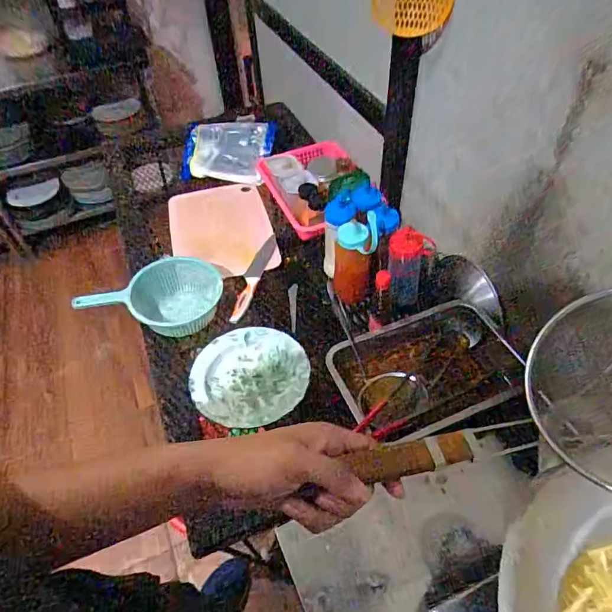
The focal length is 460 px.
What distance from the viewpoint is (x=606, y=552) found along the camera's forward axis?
19.39 inches

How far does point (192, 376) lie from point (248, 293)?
0.779 feet

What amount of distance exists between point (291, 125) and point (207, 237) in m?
0.40

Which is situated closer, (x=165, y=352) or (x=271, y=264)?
(x=165, y=352)

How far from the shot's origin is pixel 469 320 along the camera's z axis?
83.2 cm

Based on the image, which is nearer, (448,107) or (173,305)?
(448,107)

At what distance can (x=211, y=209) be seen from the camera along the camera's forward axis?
1.28 metres

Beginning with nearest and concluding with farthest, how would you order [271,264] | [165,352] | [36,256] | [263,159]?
[165,352], [271,264], [263,159], [36,256]

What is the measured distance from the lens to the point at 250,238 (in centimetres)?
136.4

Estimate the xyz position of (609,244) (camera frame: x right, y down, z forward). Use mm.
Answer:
(400, -80, 600)

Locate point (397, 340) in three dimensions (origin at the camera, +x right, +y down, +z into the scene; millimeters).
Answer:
(168, 63, 835)

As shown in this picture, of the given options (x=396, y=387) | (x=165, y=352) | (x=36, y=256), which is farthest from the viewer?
(x=36, y=256)

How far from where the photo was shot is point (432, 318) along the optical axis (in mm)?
838

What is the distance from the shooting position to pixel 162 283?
940 mm

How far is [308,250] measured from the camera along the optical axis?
39.38 inches

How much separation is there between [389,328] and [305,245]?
0.29 metres

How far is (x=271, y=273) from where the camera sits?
3.257 feet

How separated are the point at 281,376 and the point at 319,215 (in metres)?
0.38

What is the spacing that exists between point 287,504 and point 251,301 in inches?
25.94

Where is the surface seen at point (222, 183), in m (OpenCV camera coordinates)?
(-0.227, -0.332, 1.236)

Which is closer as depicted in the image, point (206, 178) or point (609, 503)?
point (609, 503)

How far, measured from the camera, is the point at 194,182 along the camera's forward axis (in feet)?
4.30

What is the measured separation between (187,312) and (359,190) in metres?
0.43
